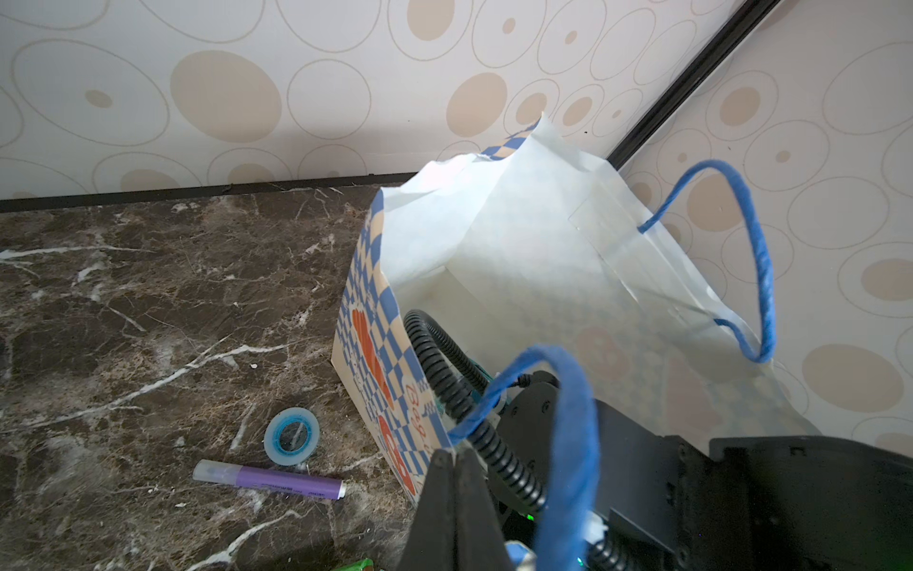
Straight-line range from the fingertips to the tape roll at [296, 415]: 28.3 cm.
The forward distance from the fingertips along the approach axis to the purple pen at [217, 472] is 12.4 cm.
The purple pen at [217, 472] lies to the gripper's left.
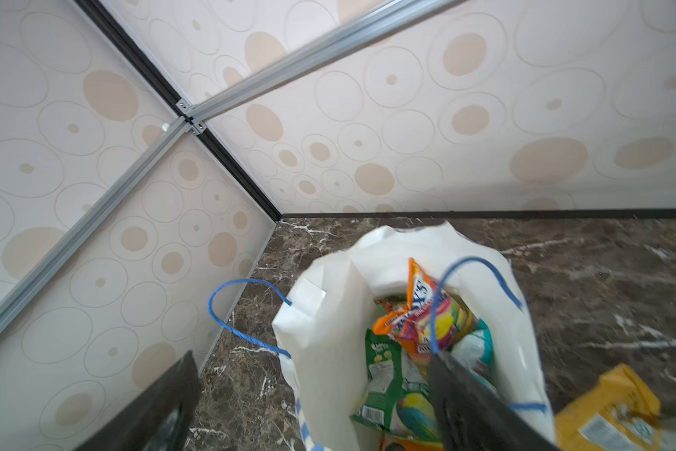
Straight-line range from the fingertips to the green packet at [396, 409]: 36.5 cm.
